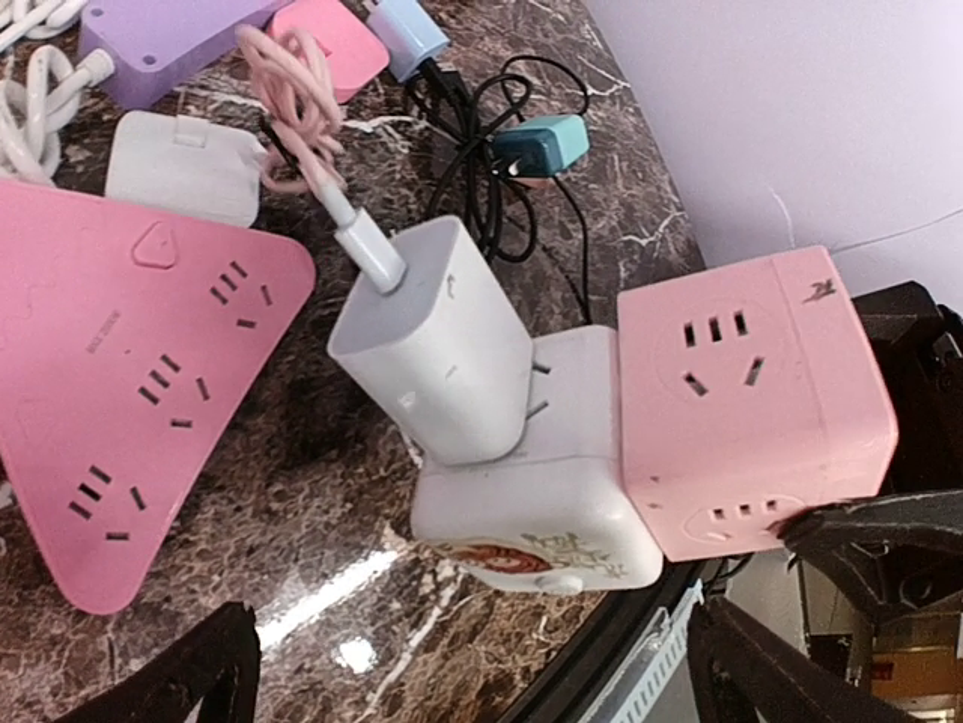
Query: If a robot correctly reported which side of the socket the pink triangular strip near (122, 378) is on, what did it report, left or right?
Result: Left.
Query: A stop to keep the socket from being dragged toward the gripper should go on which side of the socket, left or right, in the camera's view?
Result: Left.
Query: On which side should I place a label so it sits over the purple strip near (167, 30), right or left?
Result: Left.
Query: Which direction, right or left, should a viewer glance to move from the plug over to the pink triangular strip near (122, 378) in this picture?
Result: Left.
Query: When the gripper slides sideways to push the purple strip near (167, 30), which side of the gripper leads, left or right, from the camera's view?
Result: Left.
